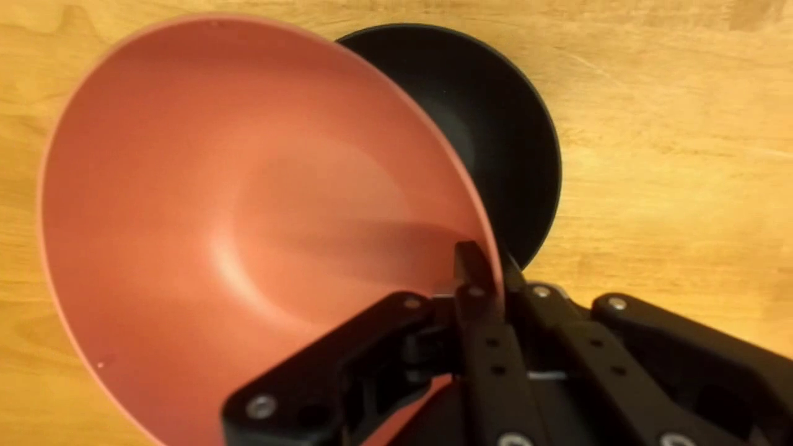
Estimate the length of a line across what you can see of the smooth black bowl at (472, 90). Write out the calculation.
Real span ≈ 13.3 cm
Opposite edges: (403, 23), (555, 212)
Span in pixels = √((555 − 403)² + (212 − 23)²) = 243 px
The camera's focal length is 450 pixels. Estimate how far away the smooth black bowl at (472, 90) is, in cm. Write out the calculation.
Depth = focal length × real span ÷ span in pixels = 450 × 13.3 ÷ 243 = 24.6 cm
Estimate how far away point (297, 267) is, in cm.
21.8
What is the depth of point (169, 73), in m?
0.157
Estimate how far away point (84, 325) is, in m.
0.182
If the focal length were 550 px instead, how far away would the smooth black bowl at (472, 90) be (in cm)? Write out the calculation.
Depth = focal length × real span ÷ span in pixels = 550 × 13.3 ÷ 243 = 30.1 cm
